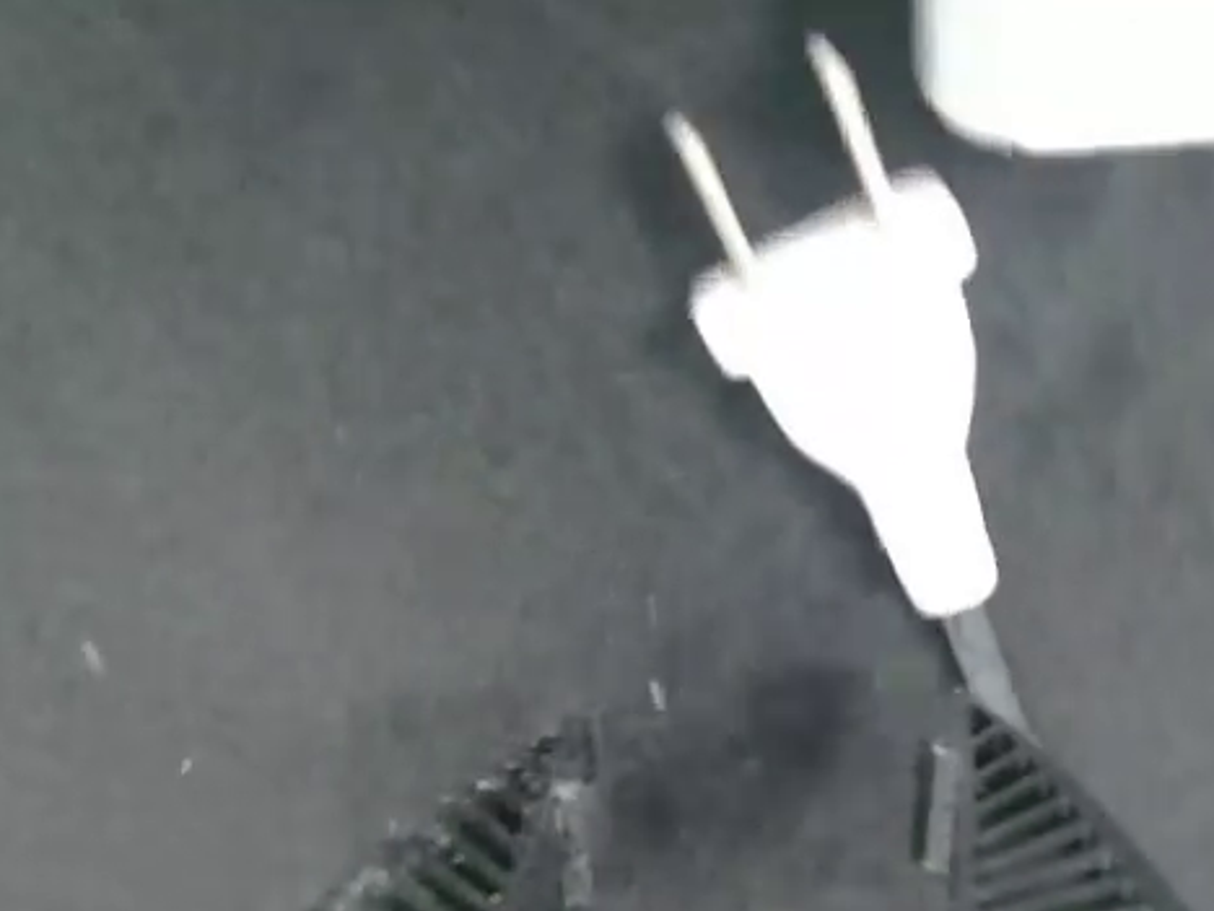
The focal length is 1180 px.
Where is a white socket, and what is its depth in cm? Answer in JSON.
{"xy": [1158, 60], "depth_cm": 9.3}
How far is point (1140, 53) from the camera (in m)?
0.09
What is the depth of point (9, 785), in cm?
13.4
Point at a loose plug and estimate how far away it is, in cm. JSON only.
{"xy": [865, 375], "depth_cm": 10.7}
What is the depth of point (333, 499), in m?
0.12
